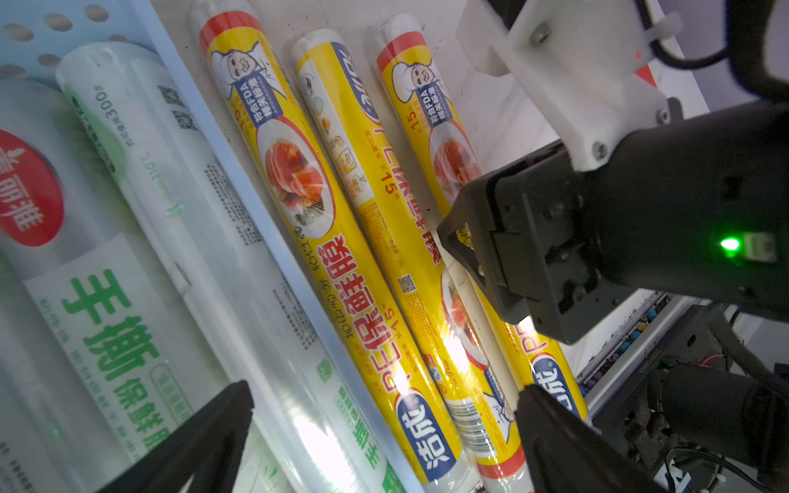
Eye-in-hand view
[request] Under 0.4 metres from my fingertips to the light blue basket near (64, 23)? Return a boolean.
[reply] true
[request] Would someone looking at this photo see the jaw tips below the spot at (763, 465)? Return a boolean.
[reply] false
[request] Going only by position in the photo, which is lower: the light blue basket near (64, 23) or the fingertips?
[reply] the fingertips
